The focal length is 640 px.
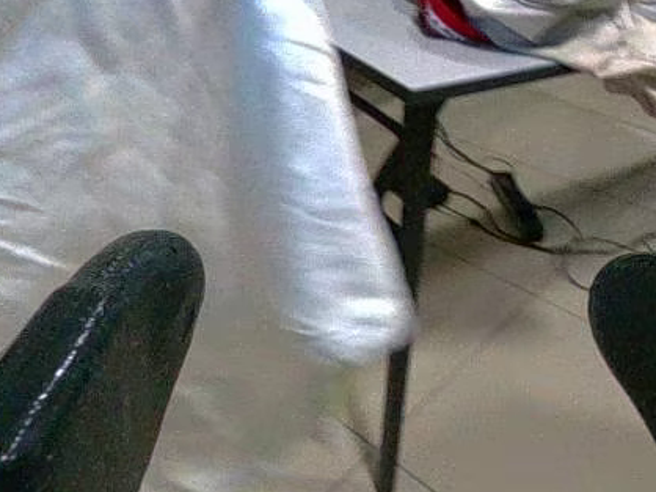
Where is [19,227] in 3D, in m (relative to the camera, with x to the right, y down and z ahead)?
(-0.161, -0.010, 0.337)

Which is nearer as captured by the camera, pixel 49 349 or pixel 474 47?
pixel 49 349

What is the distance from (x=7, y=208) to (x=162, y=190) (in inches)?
3.10

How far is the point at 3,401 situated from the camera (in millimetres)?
62

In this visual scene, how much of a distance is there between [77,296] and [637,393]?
0.077 metres

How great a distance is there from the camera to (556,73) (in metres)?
0.649

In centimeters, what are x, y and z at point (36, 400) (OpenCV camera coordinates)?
(-2.8, 1.5, 6.3)

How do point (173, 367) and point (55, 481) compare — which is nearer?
point (55, 481)

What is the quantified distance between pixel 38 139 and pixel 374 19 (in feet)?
1.788

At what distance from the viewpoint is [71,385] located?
65mm

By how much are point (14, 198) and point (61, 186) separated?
2.3 cm

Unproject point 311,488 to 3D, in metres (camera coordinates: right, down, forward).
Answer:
(-0.024, 0.363, 0.975)

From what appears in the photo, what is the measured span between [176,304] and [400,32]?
703 millimetres

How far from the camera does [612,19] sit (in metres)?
0.642

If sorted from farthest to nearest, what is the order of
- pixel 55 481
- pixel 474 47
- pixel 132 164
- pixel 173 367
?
pixel 474 47
pixel 132 164
pixel 173 367
pixel 55 481

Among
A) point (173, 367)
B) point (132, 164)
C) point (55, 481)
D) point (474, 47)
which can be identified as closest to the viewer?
point (55, 481)

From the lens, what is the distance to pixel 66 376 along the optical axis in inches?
2.56

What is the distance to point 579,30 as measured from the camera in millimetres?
633

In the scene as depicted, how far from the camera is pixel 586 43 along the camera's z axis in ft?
2.082

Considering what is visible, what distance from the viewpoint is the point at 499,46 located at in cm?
65.4

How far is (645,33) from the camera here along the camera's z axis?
2.174 feet
